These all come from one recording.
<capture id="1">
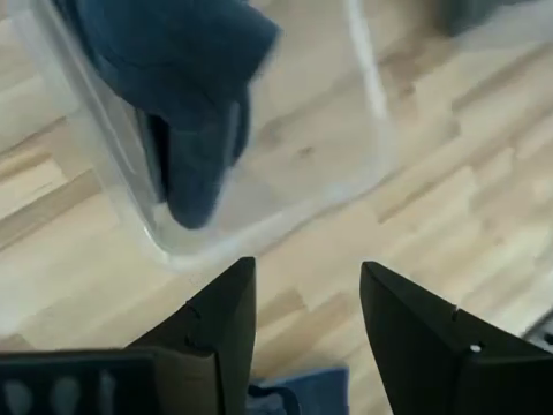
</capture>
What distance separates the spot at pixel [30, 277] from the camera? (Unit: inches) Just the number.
13.5
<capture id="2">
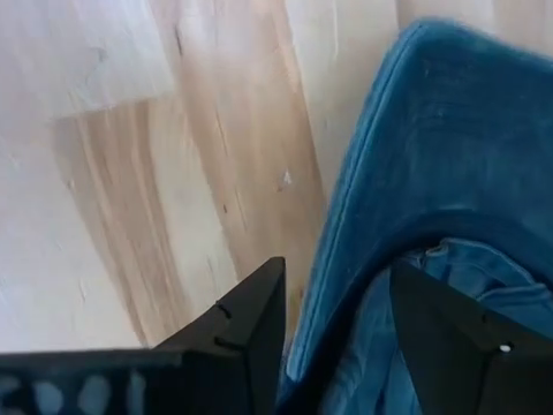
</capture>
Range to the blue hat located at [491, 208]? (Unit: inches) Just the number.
6.6
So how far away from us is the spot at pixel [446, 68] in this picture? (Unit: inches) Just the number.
5.7
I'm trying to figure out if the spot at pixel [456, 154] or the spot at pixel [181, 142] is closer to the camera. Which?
spot at pixel [181, 142]
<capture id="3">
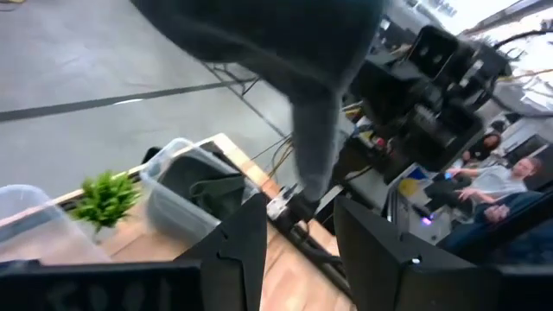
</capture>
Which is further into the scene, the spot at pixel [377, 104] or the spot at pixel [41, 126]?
spot at pixel [41, 126]
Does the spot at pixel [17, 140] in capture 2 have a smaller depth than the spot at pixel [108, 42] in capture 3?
Yes.
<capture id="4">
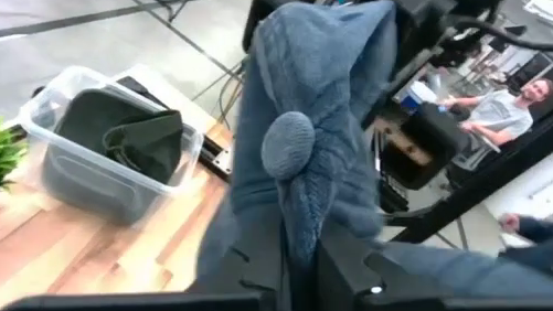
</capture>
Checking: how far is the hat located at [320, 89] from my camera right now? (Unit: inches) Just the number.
4.3
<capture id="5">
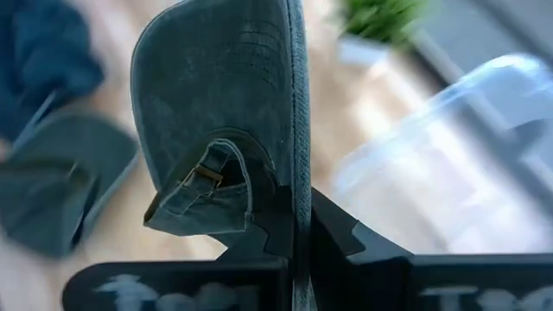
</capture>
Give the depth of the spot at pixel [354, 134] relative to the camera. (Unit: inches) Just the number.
17.7
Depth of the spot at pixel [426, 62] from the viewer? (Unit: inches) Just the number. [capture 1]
18.2
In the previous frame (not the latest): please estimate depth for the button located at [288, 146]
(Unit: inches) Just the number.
3.8
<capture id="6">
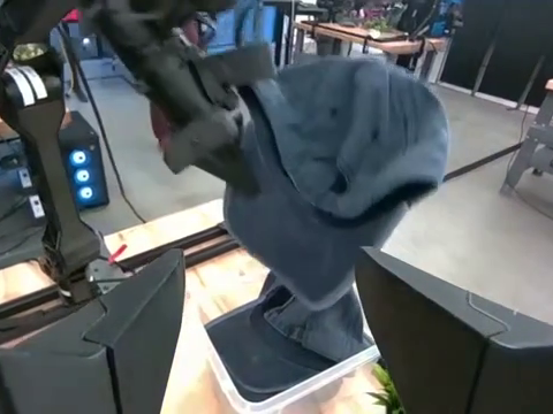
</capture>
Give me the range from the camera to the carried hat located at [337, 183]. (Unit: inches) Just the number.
12.7
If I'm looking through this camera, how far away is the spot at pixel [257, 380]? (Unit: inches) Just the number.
18.0
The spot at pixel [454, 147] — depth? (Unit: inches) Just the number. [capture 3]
9.8
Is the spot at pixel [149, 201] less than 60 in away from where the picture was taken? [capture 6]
No.
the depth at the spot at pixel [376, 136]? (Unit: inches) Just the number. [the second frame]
5.5
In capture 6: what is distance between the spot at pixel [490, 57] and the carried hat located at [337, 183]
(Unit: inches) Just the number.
195.9
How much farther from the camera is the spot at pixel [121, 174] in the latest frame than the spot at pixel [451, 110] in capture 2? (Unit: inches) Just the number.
100.1
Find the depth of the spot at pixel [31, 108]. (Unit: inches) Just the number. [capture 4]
19.6
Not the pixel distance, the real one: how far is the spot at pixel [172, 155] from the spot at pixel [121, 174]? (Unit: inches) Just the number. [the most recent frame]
104.6
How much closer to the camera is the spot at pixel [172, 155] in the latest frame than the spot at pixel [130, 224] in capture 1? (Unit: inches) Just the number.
3.5
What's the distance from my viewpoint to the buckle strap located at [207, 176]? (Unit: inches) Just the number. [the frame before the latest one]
6.4
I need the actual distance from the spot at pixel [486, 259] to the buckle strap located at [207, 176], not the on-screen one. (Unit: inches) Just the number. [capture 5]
5.6
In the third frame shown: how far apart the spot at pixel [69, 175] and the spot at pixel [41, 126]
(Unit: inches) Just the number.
14.7
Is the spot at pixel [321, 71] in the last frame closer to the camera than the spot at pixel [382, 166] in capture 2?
No.
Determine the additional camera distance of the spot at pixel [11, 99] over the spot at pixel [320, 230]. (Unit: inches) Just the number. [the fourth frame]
59.0
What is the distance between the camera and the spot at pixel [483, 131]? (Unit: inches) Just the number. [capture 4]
121.0
